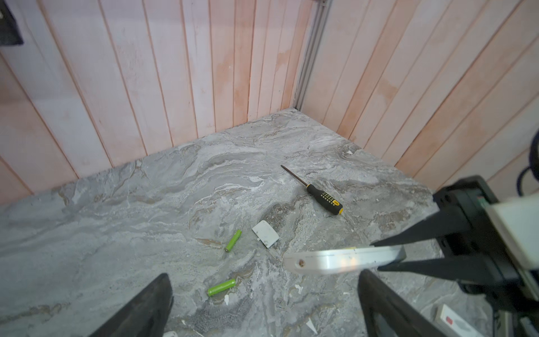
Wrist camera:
If the camera photo were rotated 180 degrees, which side of the screwdriver at pixel (326, 200) would the green battery at pixel (216, 289) appear on: left or right?
right

After a 90-degree counterclockwise rotation of the image, is the screwdriver at pixel (326, 200) positioned above or below the green battery at pixel (216, 289)?
above

If pixel rows were numbered from the bottom of the photo upward, which of the screwdriver at pixel (326, 200) or the green battery at pixel (216, 289) would sit on a lower-numbered row?
the green battery

If an editor dragged the two together until they overlapped, respecting occlusion by depth, which of the green battery at pixel (216, 289) or the screwdriver at pixel (326, 200) would get covered?
the screwdriver

